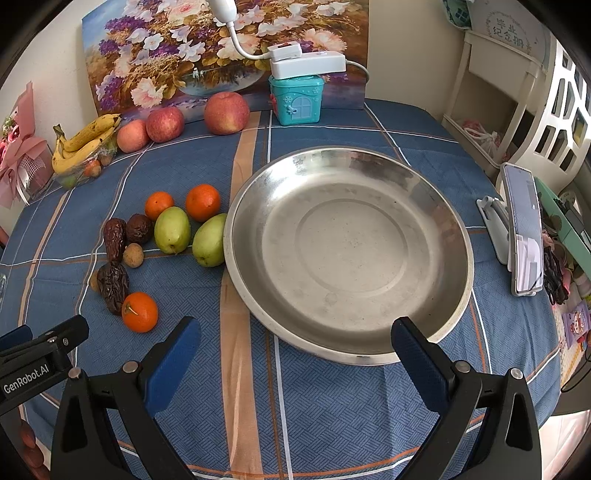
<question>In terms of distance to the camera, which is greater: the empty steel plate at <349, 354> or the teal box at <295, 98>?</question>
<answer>teal box</answer>
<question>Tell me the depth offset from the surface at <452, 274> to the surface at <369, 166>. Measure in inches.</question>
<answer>2.8</answer>
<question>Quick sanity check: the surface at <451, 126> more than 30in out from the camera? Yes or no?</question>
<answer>no</answer>
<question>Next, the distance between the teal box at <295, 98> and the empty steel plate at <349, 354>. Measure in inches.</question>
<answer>13.6</answer>
